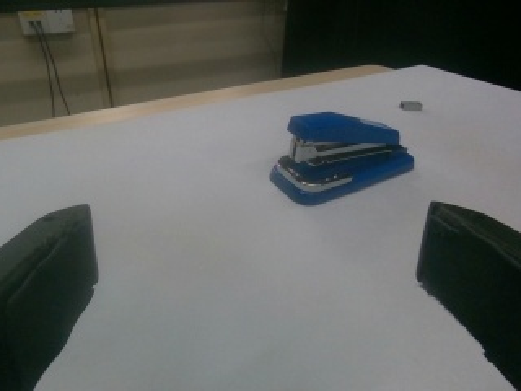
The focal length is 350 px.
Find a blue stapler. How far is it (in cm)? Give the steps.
Position in the image: (347, 153)
Endpoints: (270, 173), (393, 129)
Span in pixels = √((393 - 270)² + (173 - 129)²) = 131 px
Real span ≈ 11.5 cm
Distance from the camera = focal length × real span / span in pixels = 350 × 11.5 / 131 = 30.7 cm
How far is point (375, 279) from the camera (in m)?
0.221
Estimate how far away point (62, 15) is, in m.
1.250
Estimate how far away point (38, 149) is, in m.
0.354
